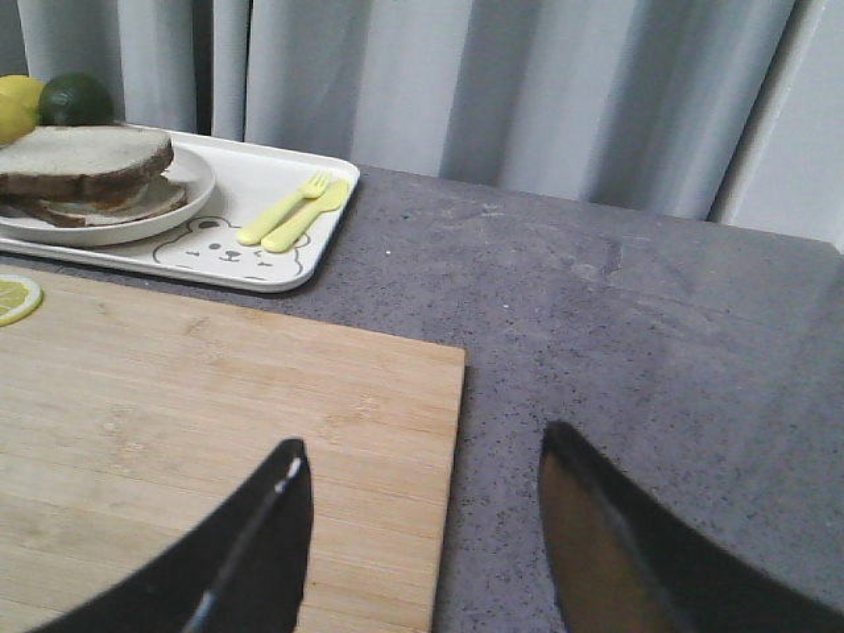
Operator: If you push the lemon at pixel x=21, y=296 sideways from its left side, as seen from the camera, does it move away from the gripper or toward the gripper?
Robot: toward the gripper
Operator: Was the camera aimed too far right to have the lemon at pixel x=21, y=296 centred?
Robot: yes
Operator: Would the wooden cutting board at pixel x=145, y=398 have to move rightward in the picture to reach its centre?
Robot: yes
